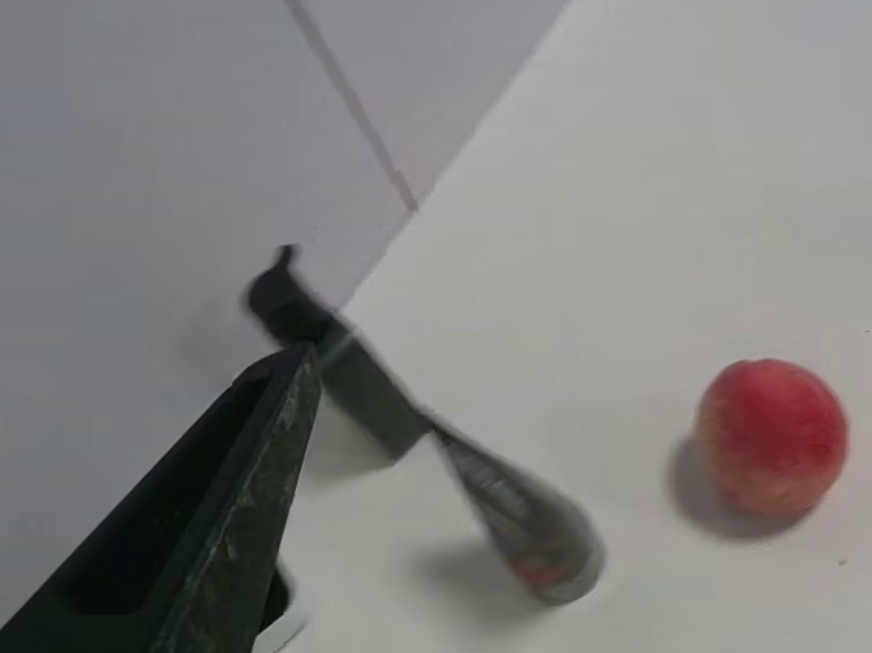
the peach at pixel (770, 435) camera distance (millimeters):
375
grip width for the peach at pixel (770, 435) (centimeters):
7.2
